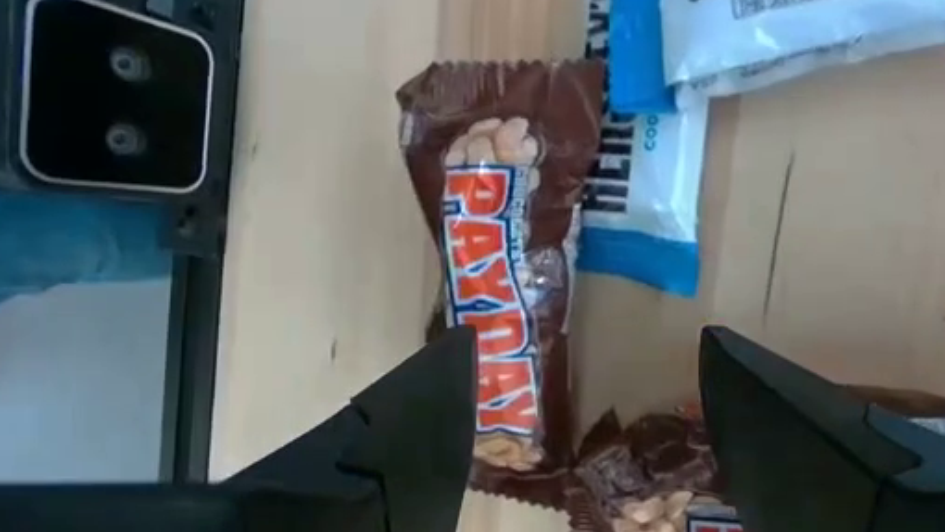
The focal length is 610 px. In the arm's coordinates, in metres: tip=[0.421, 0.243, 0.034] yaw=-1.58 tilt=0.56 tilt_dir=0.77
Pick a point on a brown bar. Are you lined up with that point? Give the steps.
Brown bar: pixel (495, 297)
Going straight down, the gripper lands at: (648, 341)
Gap right in the picture ≈ -0.024 m
Gap up in the picture ≈ 0.011 m
Picture right, in the arm's axes = (cos(yaw), sin(yaw)) = (cos(-1.58), sin(-1.58)) = (-0.009, -1.000)
Picture up, in the arm's axes = (-sin(yaw), cos(yaw)) = (1.000, -0.009)
Move = gap right × picture right + gap up × picture up = -0.024 × (-0.009, -1.000) + 0.011 × (1.000, -0.009) = (0.011, 0.024) m
New position = tip + move = (0.421, 0.243) + (0.011, 0.024) = (0.432, 0.267) m
Length of the move = √(0.011² + 0.024²) = 0.026 m
Lined up (within 0.02 m)? 0.026 ≥ 0.02, so no
